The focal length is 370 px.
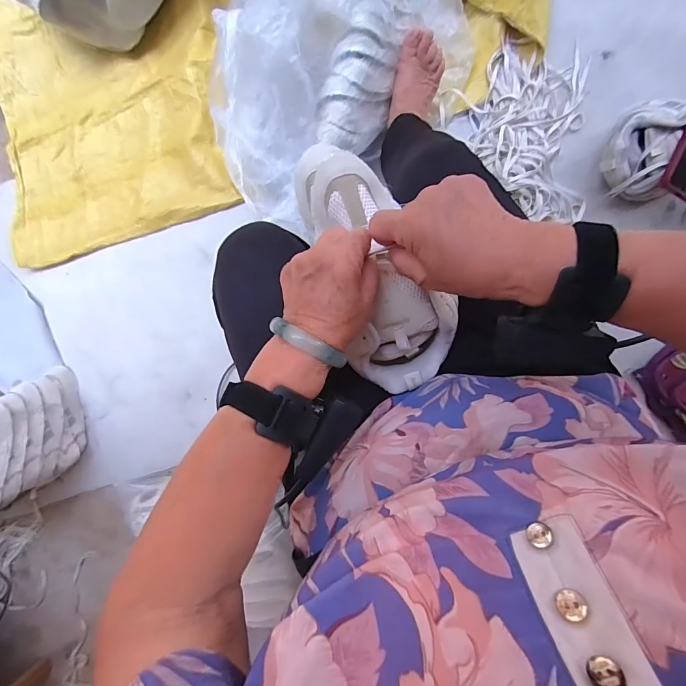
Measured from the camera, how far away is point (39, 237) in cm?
89.8

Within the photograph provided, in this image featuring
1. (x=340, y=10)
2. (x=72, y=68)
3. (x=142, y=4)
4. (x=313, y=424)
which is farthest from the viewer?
(x=72, y=68)

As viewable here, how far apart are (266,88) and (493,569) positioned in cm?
66.5

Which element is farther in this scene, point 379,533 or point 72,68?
point 72,68

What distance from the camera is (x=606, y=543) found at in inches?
6.80

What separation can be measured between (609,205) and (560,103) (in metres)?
0.23

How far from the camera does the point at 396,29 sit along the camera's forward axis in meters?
0.63

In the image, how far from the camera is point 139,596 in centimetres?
21.5

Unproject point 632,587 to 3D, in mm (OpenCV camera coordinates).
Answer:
(124, 105, 159)

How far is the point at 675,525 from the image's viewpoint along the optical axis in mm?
173

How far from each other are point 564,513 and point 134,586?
0.24 meters

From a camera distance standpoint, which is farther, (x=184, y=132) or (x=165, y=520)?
(x=184, y=132)

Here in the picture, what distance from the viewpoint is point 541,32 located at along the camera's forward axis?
2.267ft

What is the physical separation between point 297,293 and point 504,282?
14.8cm

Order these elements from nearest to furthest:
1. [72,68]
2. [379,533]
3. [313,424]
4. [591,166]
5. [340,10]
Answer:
[379,533] < [313,424] < [340,10] < [591,166] < [72,68]

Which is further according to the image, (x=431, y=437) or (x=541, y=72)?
(x=541, y=72)

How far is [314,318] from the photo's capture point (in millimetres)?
273

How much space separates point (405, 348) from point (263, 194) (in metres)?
0.40

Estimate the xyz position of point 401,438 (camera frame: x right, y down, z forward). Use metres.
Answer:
(0.048, 0.078, 0.303)

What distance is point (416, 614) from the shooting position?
18.0 cm

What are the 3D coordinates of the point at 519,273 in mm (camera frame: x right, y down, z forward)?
(107, -43, 225)

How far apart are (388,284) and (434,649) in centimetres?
25.7

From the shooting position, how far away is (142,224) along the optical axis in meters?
0.82
